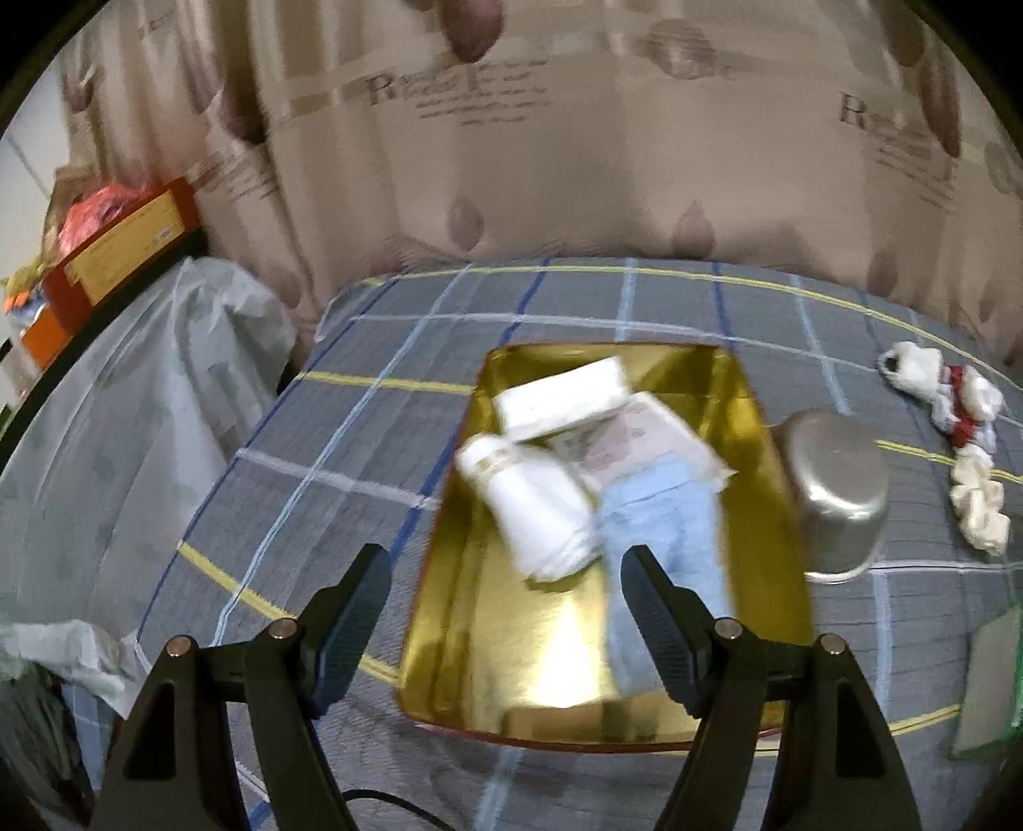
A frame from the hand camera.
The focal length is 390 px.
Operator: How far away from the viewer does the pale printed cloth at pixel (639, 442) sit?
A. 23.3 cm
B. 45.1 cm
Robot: A
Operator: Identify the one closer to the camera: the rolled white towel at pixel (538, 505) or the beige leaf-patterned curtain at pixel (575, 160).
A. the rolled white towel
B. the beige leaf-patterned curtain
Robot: A
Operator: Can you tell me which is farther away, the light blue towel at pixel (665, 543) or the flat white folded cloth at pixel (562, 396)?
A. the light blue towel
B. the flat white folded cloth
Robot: B
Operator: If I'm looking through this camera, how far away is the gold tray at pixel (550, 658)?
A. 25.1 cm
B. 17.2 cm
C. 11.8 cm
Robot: B
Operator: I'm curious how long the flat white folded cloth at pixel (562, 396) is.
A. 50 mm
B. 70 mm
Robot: B
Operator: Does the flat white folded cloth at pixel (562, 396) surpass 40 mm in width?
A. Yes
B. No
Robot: B
